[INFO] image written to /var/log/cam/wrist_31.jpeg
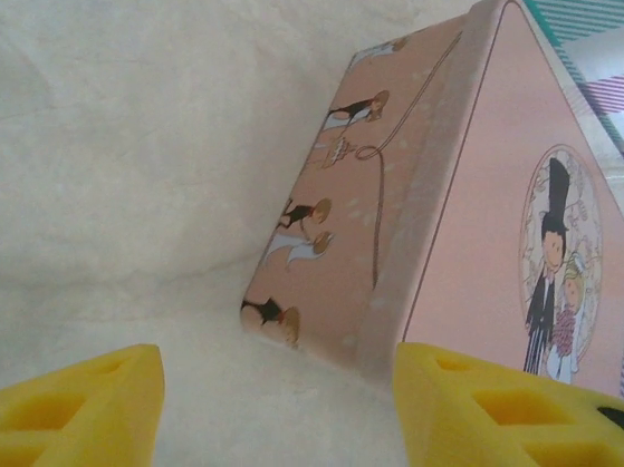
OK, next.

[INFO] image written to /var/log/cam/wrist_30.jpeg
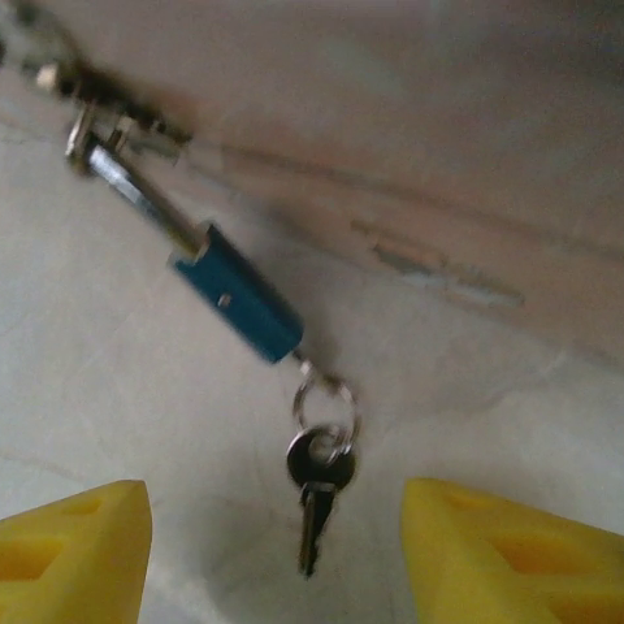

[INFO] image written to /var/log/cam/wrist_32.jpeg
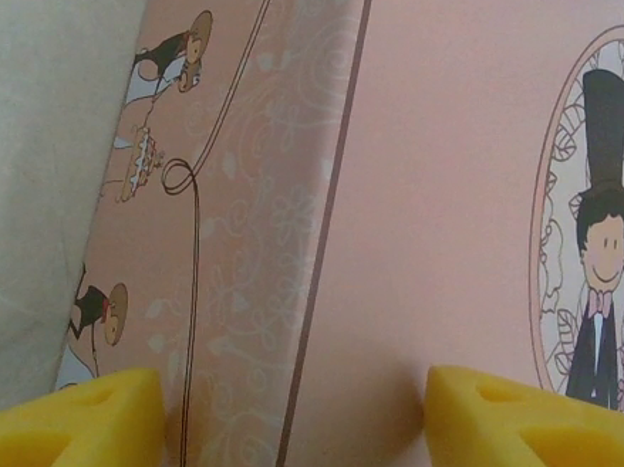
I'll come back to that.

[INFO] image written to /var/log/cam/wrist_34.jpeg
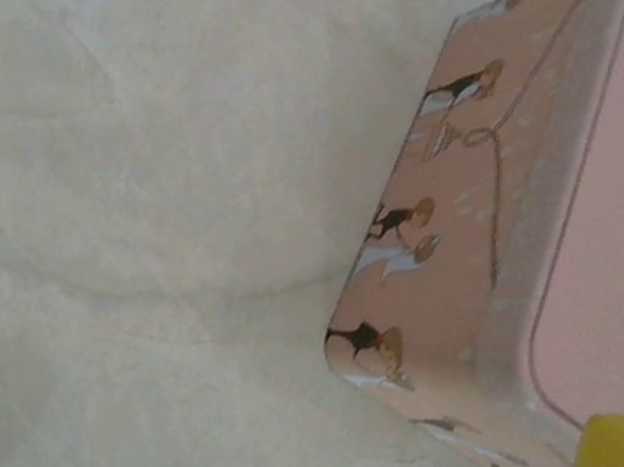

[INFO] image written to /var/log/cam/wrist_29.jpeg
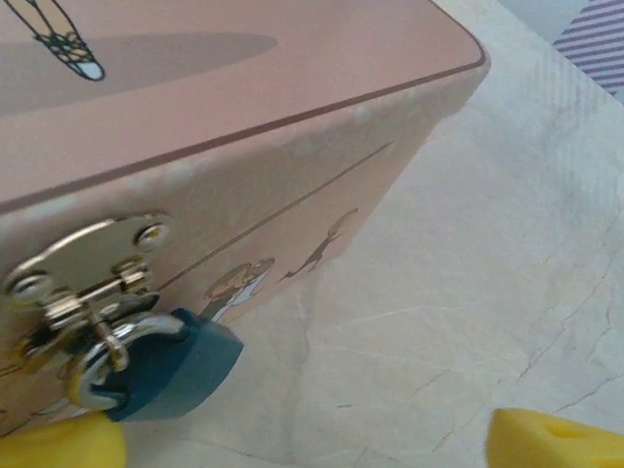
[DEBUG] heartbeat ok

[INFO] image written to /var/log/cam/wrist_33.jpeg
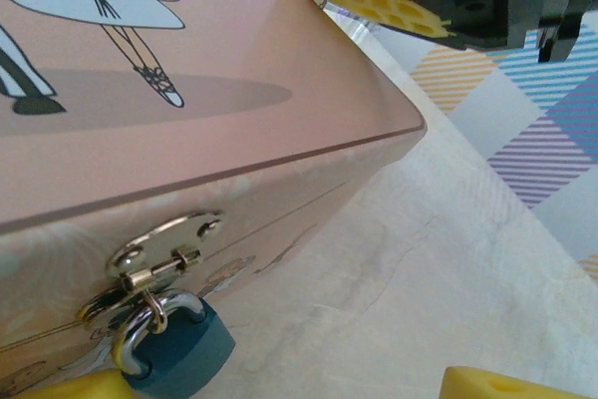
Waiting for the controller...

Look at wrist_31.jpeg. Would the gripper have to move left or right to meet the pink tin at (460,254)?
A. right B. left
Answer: A.
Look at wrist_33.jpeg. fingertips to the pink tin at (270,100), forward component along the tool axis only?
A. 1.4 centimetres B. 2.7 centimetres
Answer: B.
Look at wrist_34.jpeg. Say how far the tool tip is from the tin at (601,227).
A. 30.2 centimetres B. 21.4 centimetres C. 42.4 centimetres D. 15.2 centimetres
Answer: D.
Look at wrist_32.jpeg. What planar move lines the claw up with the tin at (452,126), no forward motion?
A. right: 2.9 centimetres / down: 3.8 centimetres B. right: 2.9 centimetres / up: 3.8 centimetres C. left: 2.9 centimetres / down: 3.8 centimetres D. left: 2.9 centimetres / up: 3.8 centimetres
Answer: B.
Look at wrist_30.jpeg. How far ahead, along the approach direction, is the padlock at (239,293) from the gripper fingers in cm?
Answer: 0.9 centimetres
